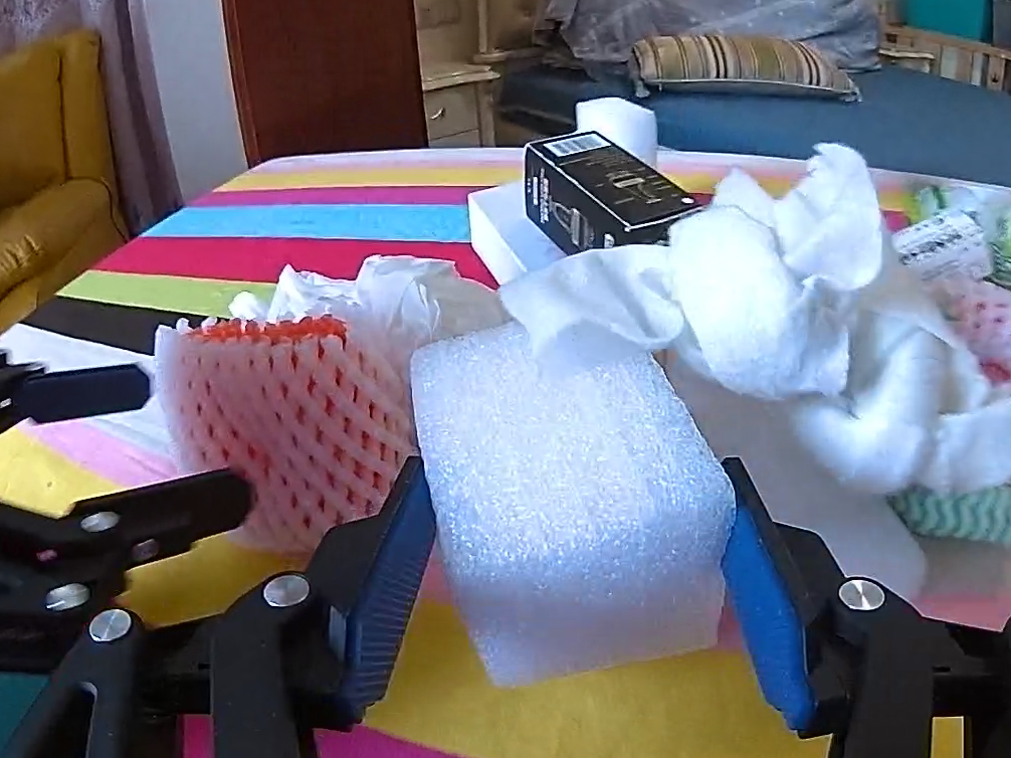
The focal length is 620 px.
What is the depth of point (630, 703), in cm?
13.7
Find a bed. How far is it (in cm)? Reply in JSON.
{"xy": [918, 141], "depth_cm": 106.9}
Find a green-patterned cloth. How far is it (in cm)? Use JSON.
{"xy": [968, 518], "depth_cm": 15.2}
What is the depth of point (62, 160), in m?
1.154
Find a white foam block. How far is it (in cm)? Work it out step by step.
Pixel: (576, 493)
Edges: (437, 521), (719, 464)
Span in pixels = √((719 − 437)² + (521 − 464)²) = 288 px
Actual span ≈ 5.1 cm
Depth = focal length × actual span ÷ span in pixels = 620 × 5.1 ÷ 288 = 11.0 cm
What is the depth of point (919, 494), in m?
0.153
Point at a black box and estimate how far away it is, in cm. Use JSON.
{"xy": [606, 191], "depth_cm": 24.8}
